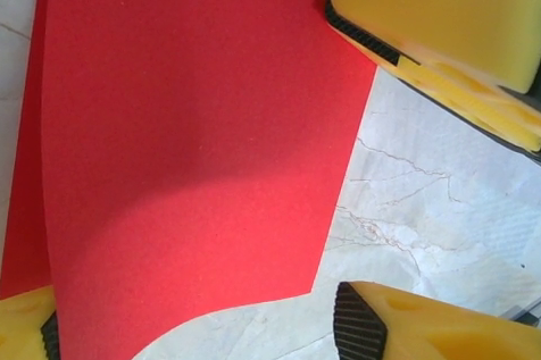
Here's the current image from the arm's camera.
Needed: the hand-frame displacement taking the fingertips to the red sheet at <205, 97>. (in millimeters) Move 2 mm left, 36 mm up and 25 mm forward.
